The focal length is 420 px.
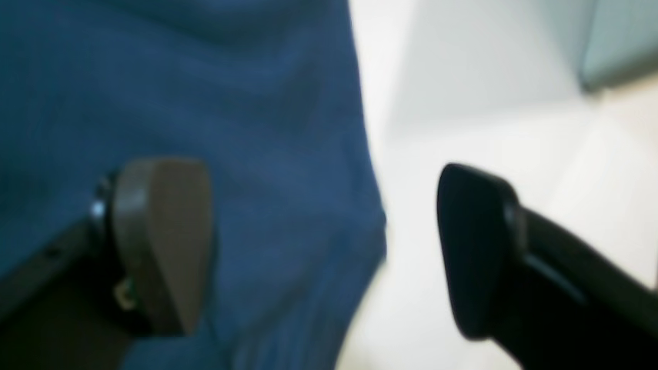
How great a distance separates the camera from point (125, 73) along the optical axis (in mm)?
200

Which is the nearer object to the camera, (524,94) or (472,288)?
(472,288)

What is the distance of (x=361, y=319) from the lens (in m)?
0.224

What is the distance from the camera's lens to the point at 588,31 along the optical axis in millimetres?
302

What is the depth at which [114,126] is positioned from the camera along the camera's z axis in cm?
19.4

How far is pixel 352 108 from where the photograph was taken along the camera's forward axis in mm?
235

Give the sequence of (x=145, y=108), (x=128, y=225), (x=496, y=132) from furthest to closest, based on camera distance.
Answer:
(x=496, y=132), (x=145, y=108), (x=128, y=225)

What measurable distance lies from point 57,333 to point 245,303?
14.0cm

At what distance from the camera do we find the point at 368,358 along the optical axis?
0.733 ft

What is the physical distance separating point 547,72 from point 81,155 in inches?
10.97

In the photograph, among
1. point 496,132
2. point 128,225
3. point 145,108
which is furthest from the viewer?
point 496,132

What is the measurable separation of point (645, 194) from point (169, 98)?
32.5 centimetres

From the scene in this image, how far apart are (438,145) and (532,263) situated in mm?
185

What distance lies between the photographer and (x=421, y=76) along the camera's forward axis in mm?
252

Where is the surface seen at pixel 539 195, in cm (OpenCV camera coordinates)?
(13.5, 0.7, 27.4)

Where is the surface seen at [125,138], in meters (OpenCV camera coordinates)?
(-0.093, -0.021, 0.195)

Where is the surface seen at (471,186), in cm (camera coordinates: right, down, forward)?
(3.0, 0.0, 9.0)

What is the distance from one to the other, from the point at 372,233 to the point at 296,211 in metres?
0.045

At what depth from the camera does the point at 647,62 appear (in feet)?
0.855

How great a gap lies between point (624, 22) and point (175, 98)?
0.904ft

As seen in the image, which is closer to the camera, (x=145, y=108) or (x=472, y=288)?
(x=472, y=288)

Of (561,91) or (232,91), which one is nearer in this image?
(232,91)

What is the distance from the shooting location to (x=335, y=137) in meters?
0.231
